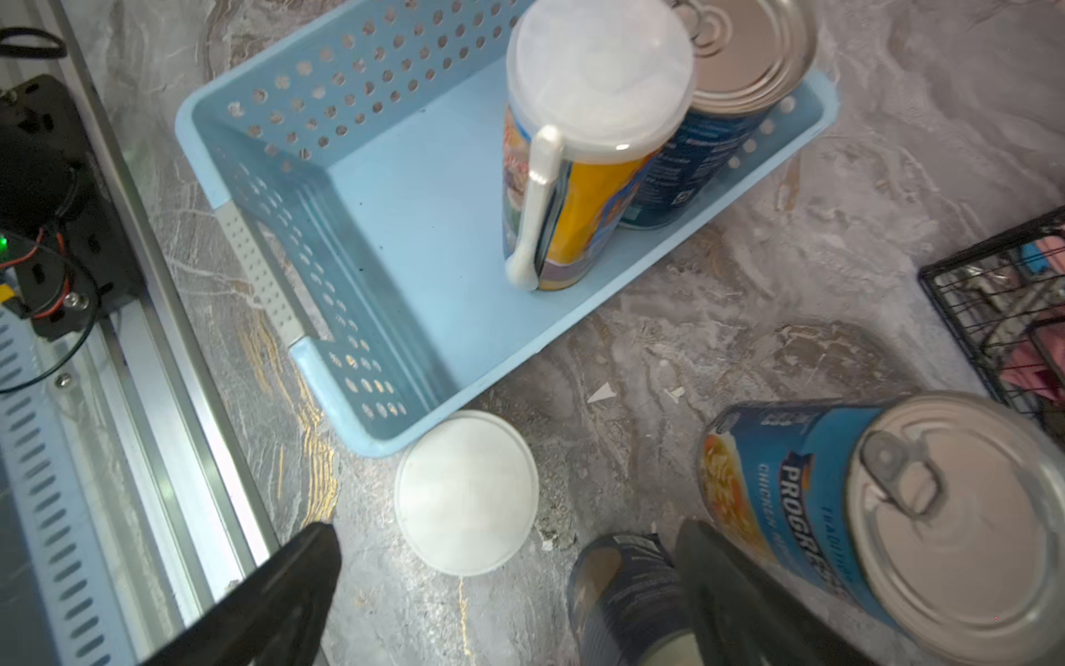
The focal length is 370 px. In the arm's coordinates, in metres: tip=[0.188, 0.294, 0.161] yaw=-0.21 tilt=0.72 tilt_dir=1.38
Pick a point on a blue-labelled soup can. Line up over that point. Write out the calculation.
Blue-labelled soup can: pixel (752, 38)
Spot straight below the gripper: (519, 496)
Error right in the picture ~ 0.105 m
Error up in the picture ~ 0.190 m
Picture right, in the arm's axes = (cos(yaw), sin(yaw)) = (cos(-0.21), sin(-0.21)) = (0.978, -0.208)
Picture up, in the arm's axes = (-sin(yaw), cos(yaw)) = (0.208, 0.978)
Move = error right * picture right + error up * picture up = 0.105 * (0.978, -0.208) + 0.190 * (0.208, 0.978) = (0.142, 0.164) m
Target = tip + move = (0.188, 0.294) + (0.142, 0.164) = (0.330, 0.458) m
Distance to move = sqrt(0.142**2 + 0.164**2) = 0.217 m
Lined up to begin with (within 0.02 m)? 0.217 >= 0.02, so no
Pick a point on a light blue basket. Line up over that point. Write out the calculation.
Light blue basket: pixel (345, 135)
Spot straight below the gripper: (519, 496)
Error right in the picture ~ -0.126 m
Error up in the picture ~ 0.216 m
Picture right, in the arm's axes = (cos(yaw), sin(yaw)) = (cos(-0.21), sin(-0.21)) = (0.978, -0.208)
Picture up, in the arm's axes = (-sin(yaw), cos(yaw)) = (0.208, 0.978)
Move = error right * picture right + error up * picture up = -0.126 * (0.978, -0.208) + 0.216 * (0.208, 0.978) = (-0.078, 0.237) m
Target = tip + move = (0.188, 0.294) + (-0.078, 0.237) = (0.110, 0.531) m
Distance to move = sqrt((-0.078)**2 + 0.237**2) = 0.250 m
Lined up to begin with (within 0.02 m)? 0.250 >= 0.02, so no
